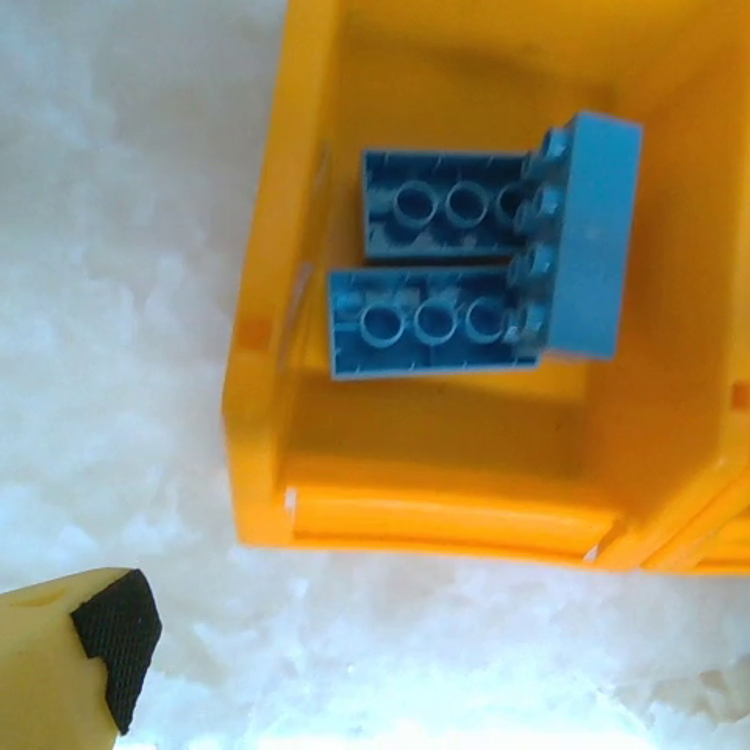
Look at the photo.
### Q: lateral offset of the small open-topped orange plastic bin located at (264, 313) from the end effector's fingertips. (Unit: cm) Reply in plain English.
I need to move sideways to line up with the small open-topped orange plastic bin located at (264, 313), and the move is 4.0cm to the left.

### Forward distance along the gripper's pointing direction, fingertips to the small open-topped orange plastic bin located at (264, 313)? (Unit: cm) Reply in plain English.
Looking down the gripper's axis, the fingertips are behind the small open-topped orange plastic bin located at (264, 313) by 5.2cm.

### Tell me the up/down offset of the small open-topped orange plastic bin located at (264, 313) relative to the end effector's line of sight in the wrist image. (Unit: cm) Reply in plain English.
The TCP, moving up or down in the tool frame to center on the small open-topped orange plastic bin located at (264, 313), needs to go 2.8cm up.

